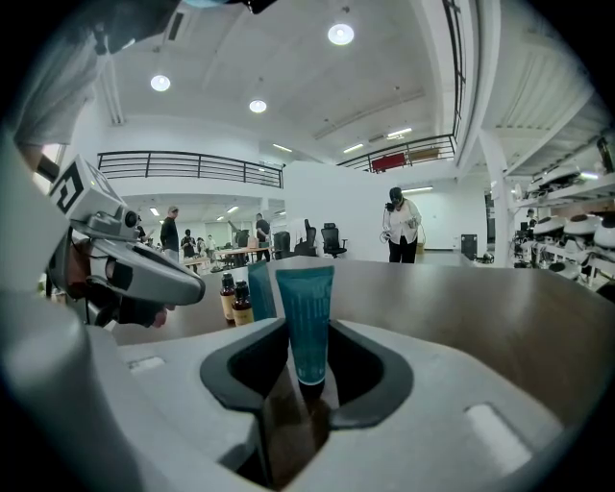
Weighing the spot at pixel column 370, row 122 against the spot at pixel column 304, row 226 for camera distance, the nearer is the spot at pixel column 304, row 226.
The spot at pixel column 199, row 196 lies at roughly 355 cm from the camera.
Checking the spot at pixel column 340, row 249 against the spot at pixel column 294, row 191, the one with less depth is the spot at pixel column 340, row 249.
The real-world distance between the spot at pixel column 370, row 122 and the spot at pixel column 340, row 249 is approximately 630 cm.
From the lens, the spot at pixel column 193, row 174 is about 332 cm away.
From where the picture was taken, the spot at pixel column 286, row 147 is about 573 cm away.
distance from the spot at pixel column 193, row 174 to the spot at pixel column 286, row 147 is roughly 416 cm
